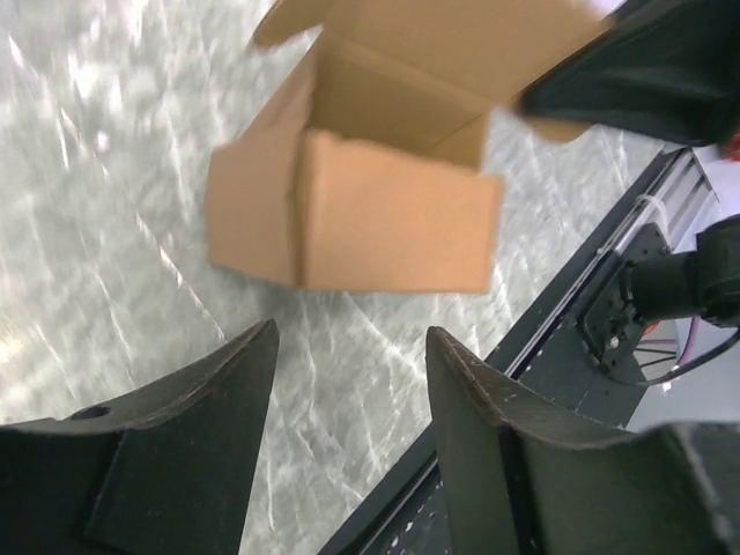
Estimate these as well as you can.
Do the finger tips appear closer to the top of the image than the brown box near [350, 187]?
no
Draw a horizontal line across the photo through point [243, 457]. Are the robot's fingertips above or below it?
above
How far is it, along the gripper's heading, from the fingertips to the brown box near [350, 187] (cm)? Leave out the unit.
5.3
